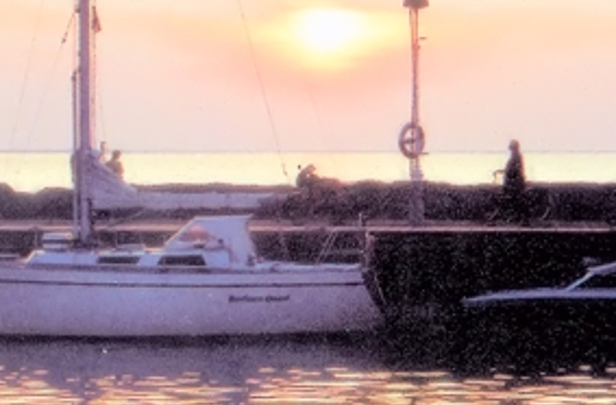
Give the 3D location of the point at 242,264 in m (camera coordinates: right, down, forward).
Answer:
(-1.08, 1.02, 38.36)

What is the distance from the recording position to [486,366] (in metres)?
36.1

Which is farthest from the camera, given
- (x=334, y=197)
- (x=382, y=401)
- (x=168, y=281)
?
(x=334, y=197)

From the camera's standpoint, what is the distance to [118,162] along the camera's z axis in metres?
41.2

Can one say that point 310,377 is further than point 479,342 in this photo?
No

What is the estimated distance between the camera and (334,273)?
38602 mm

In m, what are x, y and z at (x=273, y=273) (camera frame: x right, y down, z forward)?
(-0.57, 1.16, 38.25)

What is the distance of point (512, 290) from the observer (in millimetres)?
43005

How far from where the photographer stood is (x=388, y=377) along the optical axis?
112 feet

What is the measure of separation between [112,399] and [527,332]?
1267 cm

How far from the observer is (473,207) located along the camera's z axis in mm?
58876

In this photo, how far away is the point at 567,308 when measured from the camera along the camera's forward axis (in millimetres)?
40718

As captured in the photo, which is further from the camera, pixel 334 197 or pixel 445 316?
pixel 334 197

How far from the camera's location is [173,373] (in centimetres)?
3451

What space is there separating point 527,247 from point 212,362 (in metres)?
9.72

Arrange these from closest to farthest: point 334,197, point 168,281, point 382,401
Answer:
point 382,401 < point 168,281 < point 334,197

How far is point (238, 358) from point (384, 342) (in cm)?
427

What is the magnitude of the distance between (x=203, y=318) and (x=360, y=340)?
10.3 feet

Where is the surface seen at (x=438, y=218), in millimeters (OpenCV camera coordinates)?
(3288, 412, 58750)

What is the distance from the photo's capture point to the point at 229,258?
38165 millimetres

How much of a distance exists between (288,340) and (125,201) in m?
3.61

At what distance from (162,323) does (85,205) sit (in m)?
2.34

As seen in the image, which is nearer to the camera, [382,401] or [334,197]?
[382,401]
